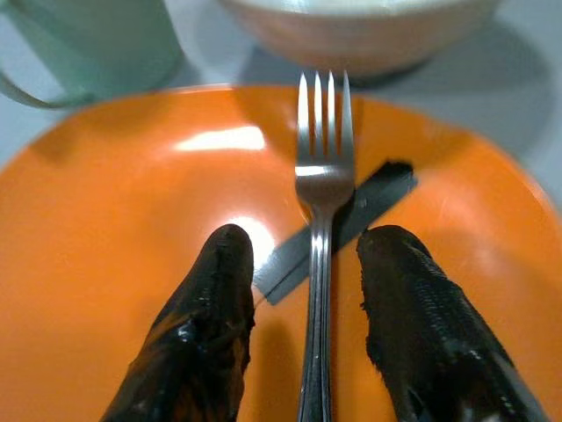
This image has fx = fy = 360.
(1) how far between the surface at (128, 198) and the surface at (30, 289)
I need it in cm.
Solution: 5.3
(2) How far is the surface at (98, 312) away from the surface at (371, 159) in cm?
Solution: 12.8
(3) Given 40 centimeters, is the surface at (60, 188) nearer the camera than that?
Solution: Yes.
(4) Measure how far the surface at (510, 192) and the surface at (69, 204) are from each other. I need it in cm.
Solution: 18.6
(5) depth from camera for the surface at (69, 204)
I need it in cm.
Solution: 15.9
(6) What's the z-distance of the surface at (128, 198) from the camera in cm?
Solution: 16.3
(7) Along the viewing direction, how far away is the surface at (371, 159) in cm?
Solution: 15.5
